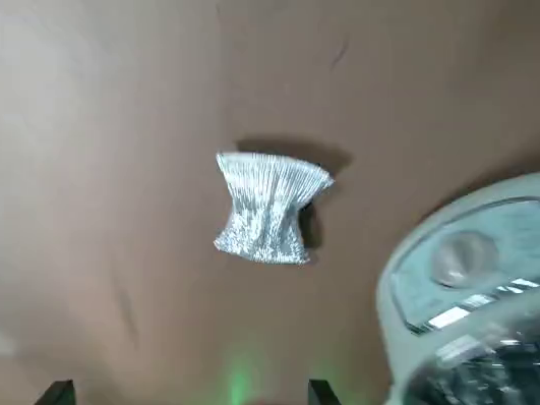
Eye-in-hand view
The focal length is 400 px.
Lining my fingers up with the silver sponge at (271, 185) takes a sideways move of 52 mm right.
The gripper, to aim squarely at the silver sponge at (271, 185), must move in the image up.
To be level with the silver sponge at (271, 185), the gripper must still advance 177 mm.
